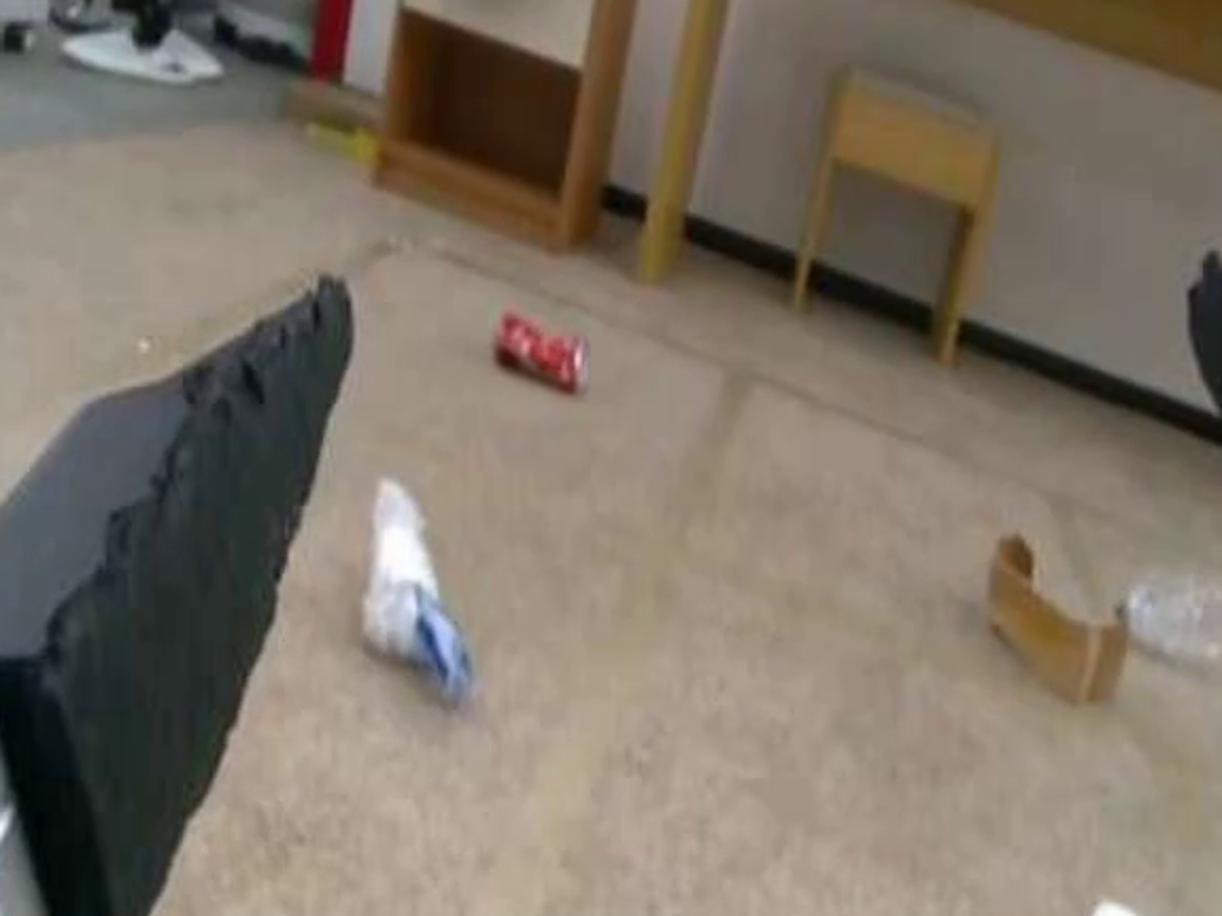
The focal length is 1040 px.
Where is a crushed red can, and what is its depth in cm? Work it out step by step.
Position in the image: (525, 347)
Edges: (496, 336), (585, 369)
Size in pixels = √((585 - 496)² + (369 - 336)²) = 95 px
Actual size ≈ 12.8 cm
Depth = focal length · actual size / size in pixels = 1040 · 12.8 / 95 = 140.1 cm
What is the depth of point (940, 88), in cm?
233.0
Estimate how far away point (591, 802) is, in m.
0.762
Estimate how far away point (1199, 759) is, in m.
1.074
